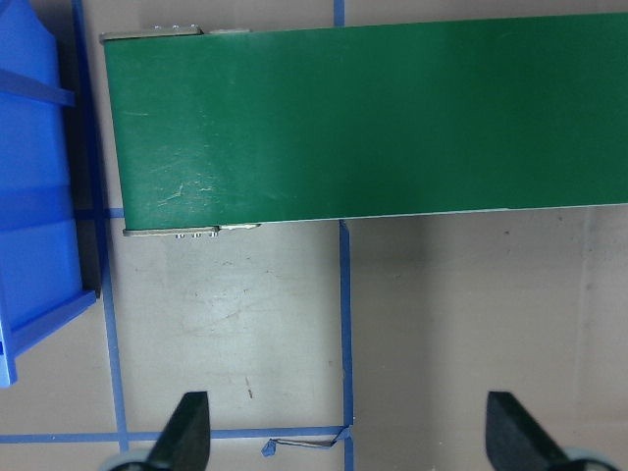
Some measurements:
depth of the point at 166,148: 36.7 centimetres
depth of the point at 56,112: 40.6 centimetres
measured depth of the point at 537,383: 47.2 centimetres
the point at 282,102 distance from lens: 36.2 centimetres
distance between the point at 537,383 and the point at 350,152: 31.7 centimetres
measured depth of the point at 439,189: 37.1 centimetres
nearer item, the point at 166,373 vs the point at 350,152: The point at 350,152
